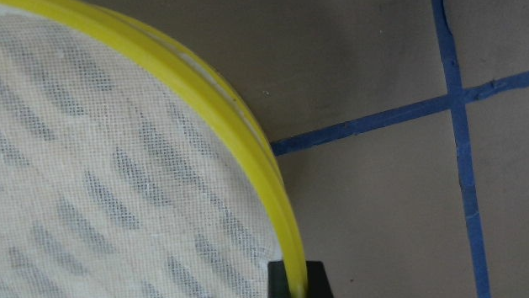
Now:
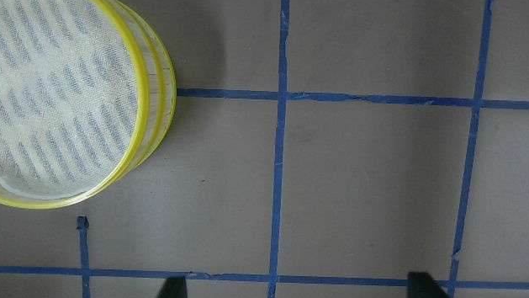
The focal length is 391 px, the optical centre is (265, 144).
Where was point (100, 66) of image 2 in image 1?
[136, 176]
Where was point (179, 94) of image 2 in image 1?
[273, 154]
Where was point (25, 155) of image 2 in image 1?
out of view
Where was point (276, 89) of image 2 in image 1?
[443, 91]
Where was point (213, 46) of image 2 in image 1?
[311, 50]
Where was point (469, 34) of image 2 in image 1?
out of view
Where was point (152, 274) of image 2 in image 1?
out of view
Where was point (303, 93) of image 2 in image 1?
[492, 82]
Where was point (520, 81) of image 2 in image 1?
out of view
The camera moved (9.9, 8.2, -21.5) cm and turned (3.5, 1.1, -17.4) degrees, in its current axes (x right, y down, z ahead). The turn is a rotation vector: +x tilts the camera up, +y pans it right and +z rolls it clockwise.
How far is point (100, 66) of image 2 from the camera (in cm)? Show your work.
Same point in image 1: (136, 176)
Lens distortion: small
With the camera's turn undone = (136, 176) rotated by (-3.5, -1.1, 17.4) degrees = (120, 158)
Disparity in y = 158 - 66 = 92 px
Pixels from centre = 158 - 144 = 14 px
Depth = (focal length * move down - pixels from centre * move ahead) / disparity = (391 * 8.2 - 14 * (-21.5)) / 92 = (3206.2 - (-301)) / 92 = 3507.2 / 92 = 38.1 cm
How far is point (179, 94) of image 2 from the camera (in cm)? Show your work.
Same point in image 1: (273, 154)
Lens distortion: small
With the camera's turn undone = (273, 154) rotated by (-3.5, -1.1, 17.4) degrees = (259, 178)
Disparity in y = 178 - 94 = 84 px
Pixels from centre = 178 - 144 = 34 px
Depth = (focal length * move down - pixels from centre * move ahead) / disparity = (391 * 8.2 - 34 * (-21.5)) / 84 = (3206.2 - (-731)) / 84 = 3937.2 / 84 = 46.9 cm
